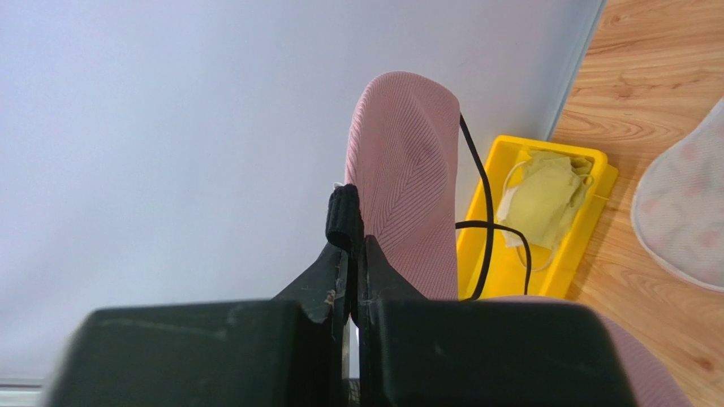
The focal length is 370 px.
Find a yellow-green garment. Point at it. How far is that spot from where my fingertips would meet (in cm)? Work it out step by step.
Where the fingertips would meet: at (355, 244), depth ≈ 14.9 cm
Yellow-green garment: at (549, 195), depth ≈ 56.0 cm
Forward = object depth − fingertip depth = 56.0 − 14.9 = 41.1 cm
Right of the fingertips ≈ 29.7 cm
Down from the fingertips ≈ -2.7 cm
Straight-line distance = √(forward² + right² + down²) = √(41.1² + 29.7² + (-2.7)²) = 50.8 cm
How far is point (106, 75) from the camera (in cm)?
52.9
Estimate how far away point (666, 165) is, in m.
0.496
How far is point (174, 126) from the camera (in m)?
0.575
